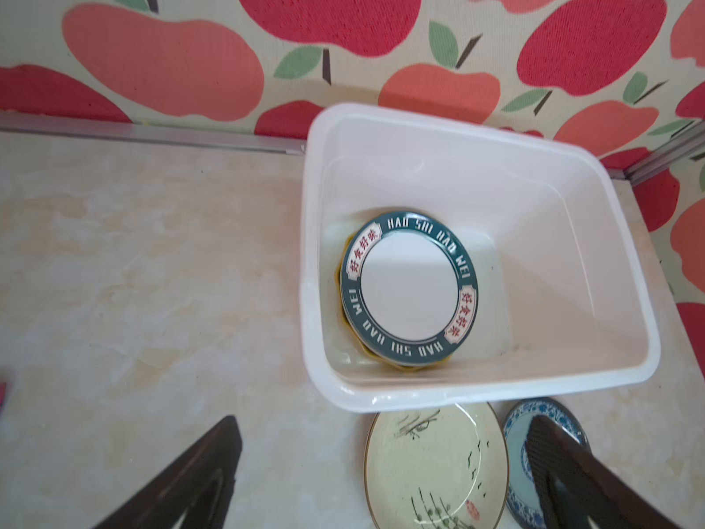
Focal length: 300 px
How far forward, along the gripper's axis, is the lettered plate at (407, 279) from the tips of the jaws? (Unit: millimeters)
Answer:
299 mm
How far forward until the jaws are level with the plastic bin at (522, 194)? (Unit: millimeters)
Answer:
320 mm
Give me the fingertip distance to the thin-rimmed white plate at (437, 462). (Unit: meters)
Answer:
0.318 m
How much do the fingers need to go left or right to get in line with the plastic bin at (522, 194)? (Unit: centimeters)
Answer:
Right by 17.9 cm
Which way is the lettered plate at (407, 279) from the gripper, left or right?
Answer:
Right
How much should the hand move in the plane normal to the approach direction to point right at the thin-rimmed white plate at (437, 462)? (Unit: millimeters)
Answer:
Right by 61 mm and down by 273 mm
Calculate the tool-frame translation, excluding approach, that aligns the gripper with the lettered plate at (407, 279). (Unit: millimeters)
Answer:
Right by 30 mm and down by 122 mm
